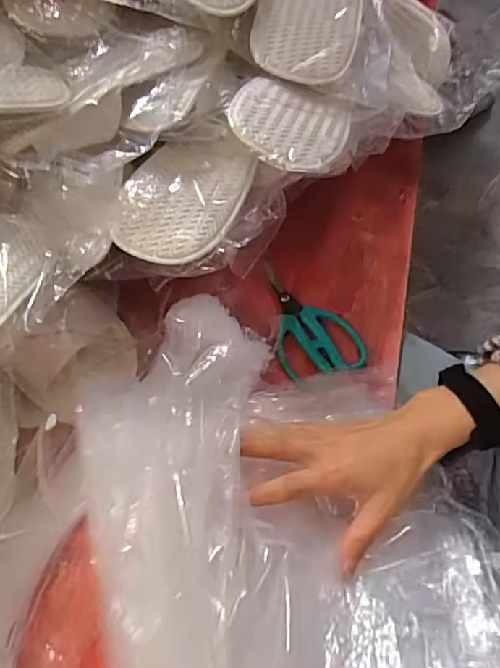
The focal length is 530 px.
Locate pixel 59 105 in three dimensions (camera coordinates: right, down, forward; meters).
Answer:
(-0.153, -0.183, 0.410)

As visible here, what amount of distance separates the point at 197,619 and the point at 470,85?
0.678 metres

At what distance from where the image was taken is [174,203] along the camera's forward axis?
0.457 meters

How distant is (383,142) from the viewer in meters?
0.590

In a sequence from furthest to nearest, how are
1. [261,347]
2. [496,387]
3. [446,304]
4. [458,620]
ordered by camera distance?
[446,304]
[261,347]
[496,387]
[458,620]

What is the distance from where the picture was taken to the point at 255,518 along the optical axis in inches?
15.36

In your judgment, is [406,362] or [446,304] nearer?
[406,362]

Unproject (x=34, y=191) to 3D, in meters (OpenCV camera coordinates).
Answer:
(-0.170, -0.112, 0.407)

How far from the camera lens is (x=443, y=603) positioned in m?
0.393

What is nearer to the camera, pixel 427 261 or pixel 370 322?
pixel 370 322

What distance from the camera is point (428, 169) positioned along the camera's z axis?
130.7 centimetres

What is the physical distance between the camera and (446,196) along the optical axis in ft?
4.343

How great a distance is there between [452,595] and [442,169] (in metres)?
1.164

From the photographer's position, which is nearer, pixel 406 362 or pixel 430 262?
pixel 406 362

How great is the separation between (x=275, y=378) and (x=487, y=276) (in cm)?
91.1

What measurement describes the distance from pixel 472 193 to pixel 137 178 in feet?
3.674

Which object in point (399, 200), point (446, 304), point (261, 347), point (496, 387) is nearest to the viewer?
point (496, 387)

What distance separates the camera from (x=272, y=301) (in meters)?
0.562

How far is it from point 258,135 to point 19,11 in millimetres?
272

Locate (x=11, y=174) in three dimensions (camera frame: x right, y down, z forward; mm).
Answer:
(-185, -125, 401)

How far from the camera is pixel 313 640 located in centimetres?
37.8

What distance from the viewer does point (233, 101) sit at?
0.421 meters

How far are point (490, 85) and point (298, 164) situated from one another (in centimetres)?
44.1
